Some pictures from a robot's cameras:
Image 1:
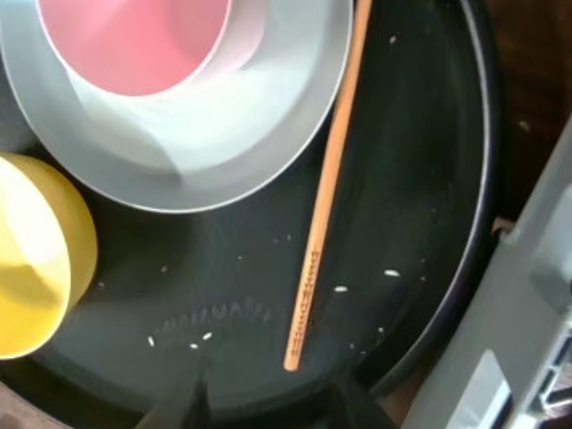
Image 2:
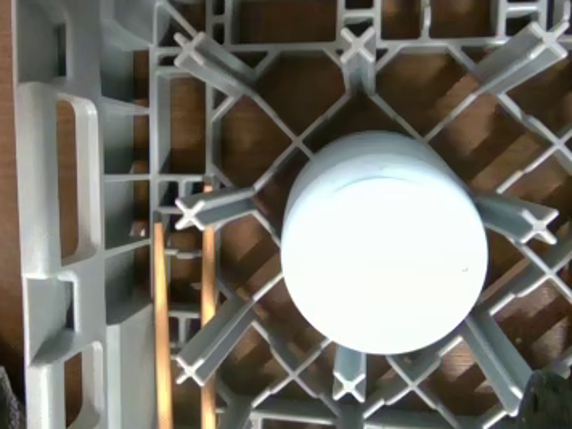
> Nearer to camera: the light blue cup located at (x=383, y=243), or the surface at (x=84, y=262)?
the light blue cup located at (x=383, y=243)
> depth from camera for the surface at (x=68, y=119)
275mm
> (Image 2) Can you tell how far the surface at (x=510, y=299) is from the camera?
230mm
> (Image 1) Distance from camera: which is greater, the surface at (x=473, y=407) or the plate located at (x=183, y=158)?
the plate located at (x=183, y=158)
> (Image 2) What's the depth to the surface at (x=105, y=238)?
214mm
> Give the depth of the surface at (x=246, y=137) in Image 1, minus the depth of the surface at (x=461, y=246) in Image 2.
128mm
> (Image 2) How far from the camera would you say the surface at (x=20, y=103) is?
167mm
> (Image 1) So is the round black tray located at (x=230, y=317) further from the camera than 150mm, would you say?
yes
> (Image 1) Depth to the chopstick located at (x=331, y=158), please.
252mm
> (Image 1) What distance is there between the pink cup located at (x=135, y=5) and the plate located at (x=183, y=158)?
102mm
